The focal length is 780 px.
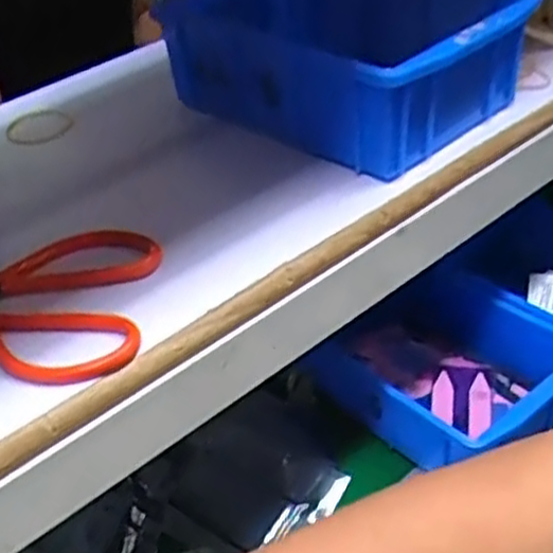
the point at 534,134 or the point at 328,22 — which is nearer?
the point at 534,134

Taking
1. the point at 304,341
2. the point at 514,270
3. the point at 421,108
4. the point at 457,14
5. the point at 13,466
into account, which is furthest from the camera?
the point at 514,270

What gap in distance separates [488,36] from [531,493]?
22.6 cm

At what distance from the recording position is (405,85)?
377 mm

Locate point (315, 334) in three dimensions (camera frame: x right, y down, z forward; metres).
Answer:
(0.025, 0.038, 0.518)

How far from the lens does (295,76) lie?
42.4 centimetres

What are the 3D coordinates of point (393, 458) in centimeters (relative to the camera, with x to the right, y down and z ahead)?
(8.4, 13.1, 56.1)

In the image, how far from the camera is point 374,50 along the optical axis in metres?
0.551

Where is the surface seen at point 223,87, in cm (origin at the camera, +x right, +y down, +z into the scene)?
(-3.2, -11.3, 47.7)

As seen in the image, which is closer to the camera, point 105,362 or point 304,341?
point 105,362

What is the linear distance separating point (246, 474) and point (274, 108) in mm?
246

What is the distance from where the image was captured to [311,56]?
0.404 meters

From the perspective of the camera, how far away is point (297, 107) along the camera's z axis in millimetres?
441

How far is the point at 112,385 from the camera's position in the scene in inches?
12.66

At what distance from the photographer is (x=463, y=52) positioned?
0.399 m

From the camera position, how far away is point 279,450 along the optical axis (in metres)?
0.552

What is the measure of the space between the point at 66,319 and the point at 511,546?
213 millimetres

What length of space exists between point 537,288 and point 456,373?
11.4 centimetres

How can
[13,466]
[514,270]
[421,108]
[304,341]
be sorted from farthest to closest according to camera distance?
[514,270] → [304,341] → [421,108] → [13,466]

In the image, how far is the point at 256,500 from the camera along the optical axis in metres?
0.524

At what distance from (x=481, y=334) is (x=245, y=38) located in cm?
29.1

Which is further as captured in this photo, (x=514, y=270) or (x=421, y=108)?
(x=514, y=270)

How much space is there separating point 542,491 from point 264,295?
0.146 meters
